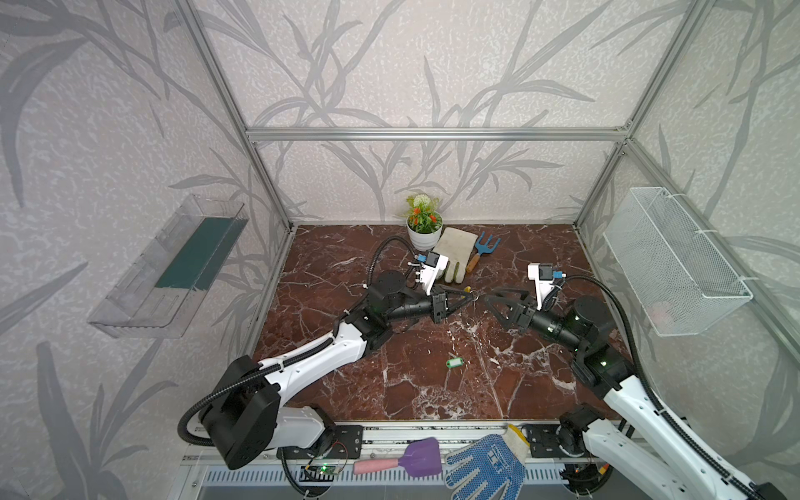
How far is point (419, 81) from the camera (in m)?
0.88
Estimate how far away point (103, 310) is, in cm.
54.8
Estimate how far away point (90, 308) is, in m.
0.53
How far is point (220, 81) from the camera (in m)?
0.83
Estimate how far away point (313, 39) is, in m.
0.80
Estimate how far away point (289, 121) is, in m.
0.96
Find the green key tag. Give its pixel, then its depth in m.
(452, 363), 0.879 m
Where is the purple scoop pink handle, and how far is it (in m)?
(422, 457), 0.726 m
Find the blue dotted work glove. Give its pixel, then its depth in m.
(501, 458), 0.724 m
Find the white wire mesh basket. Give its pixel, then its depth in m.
(674, 288), 0.797 m
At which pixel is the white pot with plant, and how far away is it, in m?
(425, 221), 1.028 m
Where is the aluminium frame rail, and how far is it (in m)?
(253, 133), 0.959 m
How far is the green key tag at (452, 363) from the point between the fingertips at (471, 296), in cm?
29.1
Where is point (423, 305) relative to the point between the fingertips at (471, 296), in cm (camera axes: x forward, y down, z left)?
-4.6, 1.2, 10.9
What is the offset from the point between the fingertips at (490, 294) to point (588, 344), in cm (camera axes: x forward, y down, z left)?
-14.1, 6.7, -14.0
